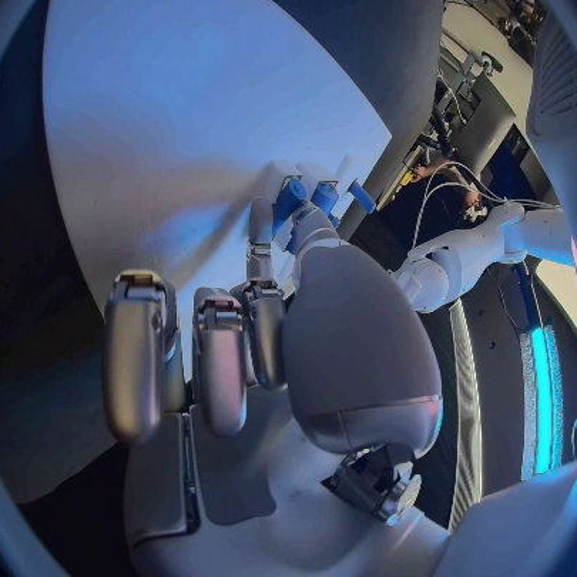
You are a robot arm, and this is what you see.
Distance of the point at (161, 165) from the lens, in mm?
60mm.
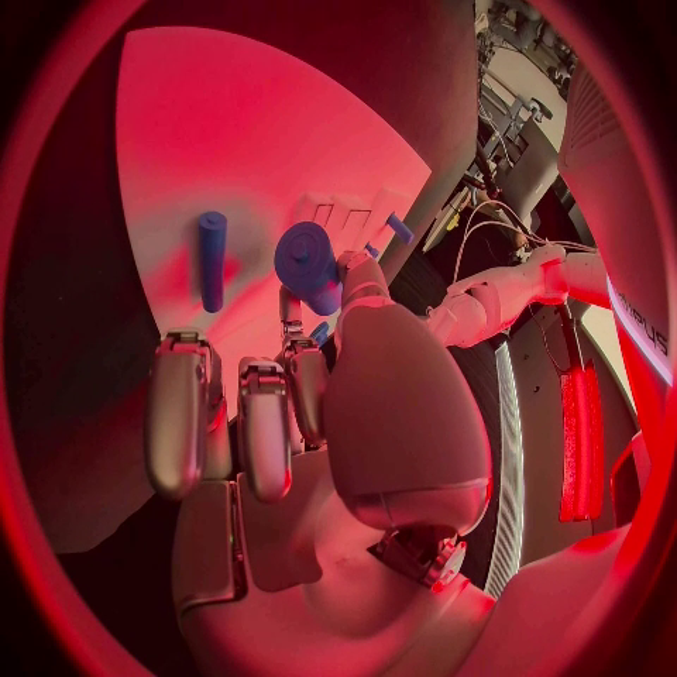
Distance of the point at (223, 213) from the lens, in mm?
84mm.
